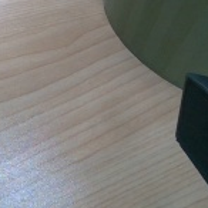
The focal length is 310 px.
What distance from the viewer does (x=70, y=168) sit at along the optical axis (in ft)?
0.465

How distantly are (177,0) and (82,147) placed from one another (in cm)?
8.3

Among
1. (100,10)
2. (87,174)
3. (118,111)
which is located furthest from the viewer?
(100,10)

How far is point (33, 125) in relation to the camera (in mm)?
149

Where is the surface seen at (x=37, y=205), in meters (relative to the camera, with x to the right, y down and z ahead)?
(-0.028, 0.043, 0.128)

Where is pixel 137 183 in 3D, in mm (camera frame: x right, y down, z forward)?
(15, 37, 146)

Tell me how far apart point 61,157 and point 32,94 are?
0.125 feet

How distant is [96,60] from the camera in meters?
0.184

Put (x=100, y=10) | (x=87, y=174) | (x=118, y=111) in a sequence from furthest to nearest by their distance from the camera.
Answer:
(x=100, y=10)
(x=118, y=111)
(x=87, y=174)

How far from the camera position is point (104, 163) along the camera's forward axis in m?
0.148

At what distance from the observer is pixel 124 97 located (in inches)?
6.82

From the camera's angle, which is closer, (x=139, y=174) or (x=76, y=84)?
(x=139, y=174)

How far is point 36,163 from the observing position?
139 mm

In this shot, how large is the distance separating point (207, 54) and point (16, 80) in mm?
98

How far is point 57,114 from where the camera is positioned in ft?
0.513

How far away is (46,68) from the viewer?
6.73 inches

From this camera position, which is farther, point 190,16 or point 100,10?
point 100,10

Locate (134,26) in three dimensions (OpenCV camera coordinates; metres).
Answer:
(0.017, -0.045, 0.183)

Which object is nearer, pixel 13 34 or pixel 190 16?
pixel 190 16

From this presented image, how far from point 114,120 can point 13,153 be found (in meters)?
0.055

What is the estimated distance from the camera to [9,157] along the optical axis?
0.137 m

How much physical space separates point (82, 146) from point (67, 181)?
0.064 ft
